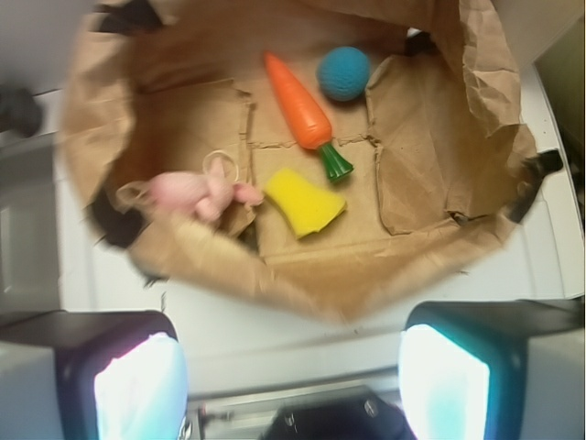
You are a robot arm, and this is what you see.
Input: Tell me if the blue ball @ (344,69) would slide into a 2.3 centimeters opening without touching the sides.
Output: Nope
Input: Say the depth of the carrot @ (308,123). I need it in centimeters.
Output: 23.2
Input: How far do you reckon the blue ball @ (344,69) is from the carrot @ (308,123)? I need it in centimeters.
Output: 5.0
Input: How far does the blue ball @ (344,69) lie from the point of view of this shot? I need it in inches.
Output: 8.9
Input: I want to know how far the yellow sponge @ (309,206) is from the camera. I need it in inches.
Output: 8.8
